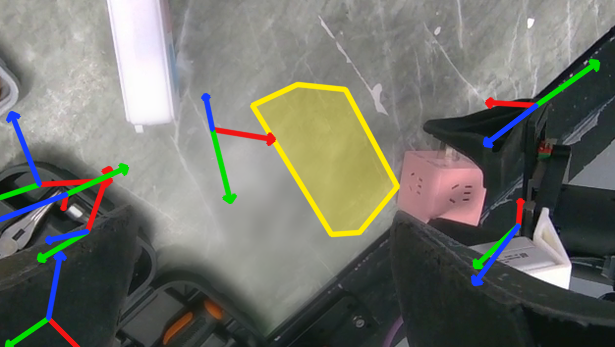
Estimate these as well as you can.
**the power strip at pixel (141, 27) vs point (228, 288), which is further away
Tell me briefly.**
That's point (228, 288).

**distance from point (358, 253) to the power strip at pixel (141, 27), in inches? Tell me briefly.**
It comes to 12.2 inches.

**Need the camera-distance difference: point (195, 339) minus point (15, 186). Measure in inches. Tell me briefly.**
It's 2.6 inches deeper.

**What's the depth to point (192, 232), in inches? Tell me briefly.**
The camera is 15.1 inches from point (192, 232).

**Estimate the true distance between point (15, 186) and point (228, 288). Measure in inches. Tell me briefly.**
My estimate is 8.2 inches.

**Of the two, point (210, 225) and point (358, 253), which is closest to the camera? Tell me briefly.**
Point (210, 225), by the look of it.

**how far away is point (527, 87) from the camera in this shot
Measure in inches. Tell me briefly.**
I'd estimate 18.0 inches.

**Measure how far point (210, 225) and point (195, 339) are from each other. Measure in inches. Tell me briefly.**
Approximately 4.1 inches.

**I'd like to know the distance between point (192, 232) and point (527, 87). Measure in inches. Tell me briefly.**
approx 14.7 inches

